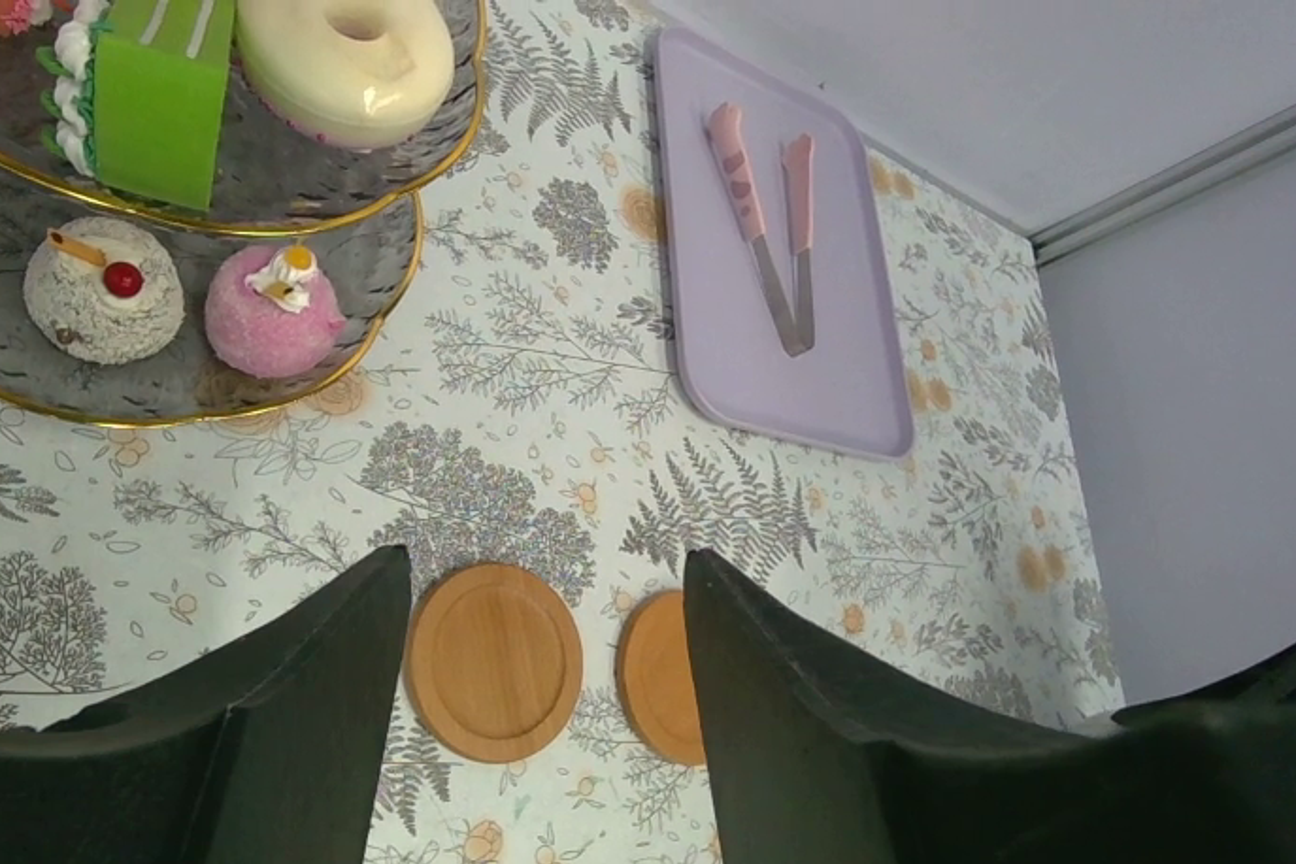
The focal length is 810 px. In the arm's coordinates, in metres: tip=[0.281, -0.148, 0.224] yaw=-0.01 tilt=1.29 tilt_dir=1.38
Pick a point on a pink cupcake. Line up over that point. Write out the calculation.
Pink cupcake: at (276, 319)
Spot straight below the gripper: (266, 674)
Offset right in the picture ≈ -0.023 m
Offset up in the picture ≈ 0.132 m
Picture right, in the arm's axes = (cos(yaw), sin(yaw)) = (cos(-0.01), sin(-0.01)) = (1.000, -0.010)
Picture up, in the arm's axes = (-sin(yaw), cos(yaw)) = (0.010, 1.000)
Move = offset right × picture right + offset up × picture up = -0.023 × (1.000, -0.010) + 0.132 × (0.010, 1.000) = (-0.022, 0.132) m
Goal = tip + move = (0.281, -0.148) + (-0.022, 0.132) = (0.259, -0.016) m
Length of the move = √((-0.022)² + 0.132²) = 0.134 m
Lined up before moving (within 0.02 m)? 0.134 ≥ 0.02, so no
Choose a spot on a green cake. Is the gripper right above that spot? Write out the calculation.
Green cake: at (136, 57)
Spot straight below the gripper: (266, 674)
Offset right in the picture ≈ -0.085 m
Offset up in the picture ≈ 0.127 m
Picture right, in the arm's axes = (cos(yaw), sin(yaw)) = (cos(-0.01), sin(-0.01)) = (1.000, -0.010)
Picture up, in the arm's axes = (-sin(yaw), cos(yaw)) = (0.010, 1.000)
Move = offset right × picture right + offset up × picture up = -0.085 × (1.000, -0.010) + 0.127 × (0.010, 1.000) = (-0.084, 0.128) m
Goal = tip + move = (0.281, -0.148) + (-0.084, 0.128) = (0.197, -0.020) m
Length of the move = √((-0.084)² + 0.128²) = 0.153 m
Lined up (within 0.02 m)? 0.153 ≥ 0.02, so no
